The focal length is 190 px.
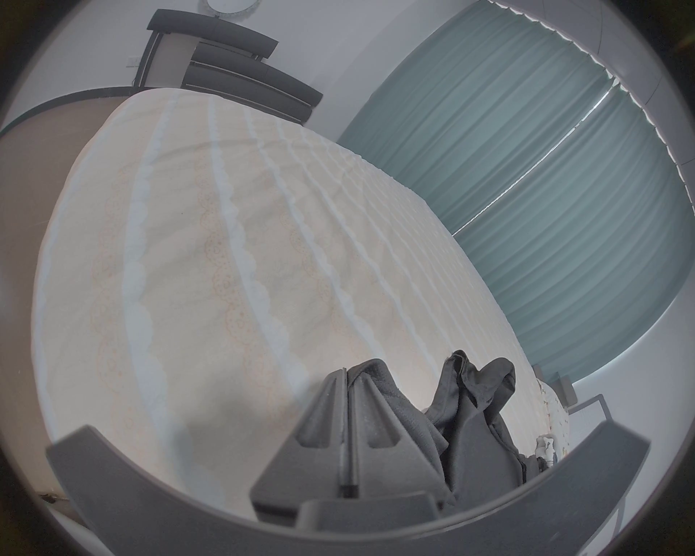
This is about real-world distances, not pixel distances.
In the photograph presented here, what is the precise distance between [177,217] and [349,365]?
17.2 centimetres

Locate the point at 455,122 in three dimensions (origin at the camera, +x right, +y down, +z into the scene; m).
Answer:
(0.894, -1.270, 1.126)

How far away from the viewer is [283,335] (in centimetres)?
11.8

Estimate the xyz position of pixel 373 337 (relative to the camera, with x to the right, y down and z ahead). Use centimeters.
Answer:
(2.4, 5.5, 16.7)

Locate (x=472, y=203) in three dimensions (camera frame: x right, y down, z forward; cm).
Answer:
(96.7, -56.9, 122.3)

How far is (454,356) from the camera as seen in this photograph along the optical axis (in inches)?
8.90

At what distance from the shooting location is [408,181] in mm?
1517

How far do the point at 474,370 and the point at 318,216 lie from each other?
0.297m

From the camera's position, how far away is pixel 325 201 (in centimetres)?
25.7

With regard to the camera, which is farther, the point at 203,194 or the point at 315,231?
the point at 315,231

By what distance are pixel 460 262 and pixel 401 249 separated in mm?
550

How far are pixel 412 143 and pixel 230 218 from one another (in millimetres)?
1842

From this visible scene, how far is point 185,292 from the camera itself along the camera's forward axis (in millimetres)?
90

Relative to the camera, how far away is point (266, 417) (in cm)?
8.3

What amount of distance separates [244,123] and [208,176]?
21.0 cm

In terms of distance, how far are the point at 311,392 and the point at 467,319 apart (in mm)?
385

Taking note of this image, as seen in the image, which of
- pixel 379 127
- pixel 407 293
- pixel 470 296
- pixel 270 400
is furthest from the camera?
pixel 379 127

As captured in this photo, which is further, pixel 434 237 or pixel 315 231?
pixel 434 237

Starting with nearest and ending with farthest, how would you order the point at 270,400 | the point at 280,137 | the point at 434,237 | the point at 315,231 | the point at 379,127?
the point at 270,400, the point at 315,231, the point at 280,137, the point at 434,237, the point at 379,127

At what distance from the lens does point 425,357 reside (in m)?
0.198

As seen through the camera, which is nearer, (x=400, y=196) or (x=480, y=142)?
(x=400, y=196)

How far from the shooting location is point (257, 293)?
4.82 inches

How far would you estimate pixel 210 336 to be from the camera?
0.089m
